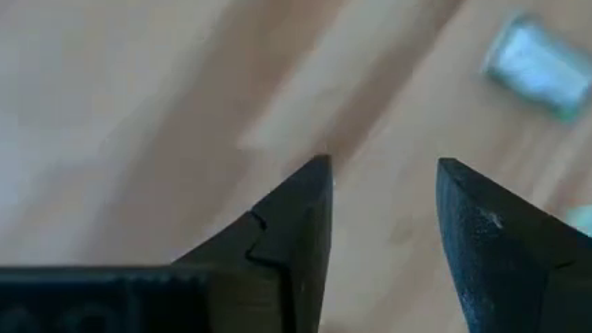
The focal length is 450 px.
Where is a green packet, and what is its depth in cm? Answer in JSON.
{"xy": [548, 71], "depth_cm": 21.3}
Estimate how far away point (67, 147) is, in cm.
18.8
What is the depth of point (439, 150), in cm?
20.6
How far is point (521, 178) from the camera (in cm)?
21.0
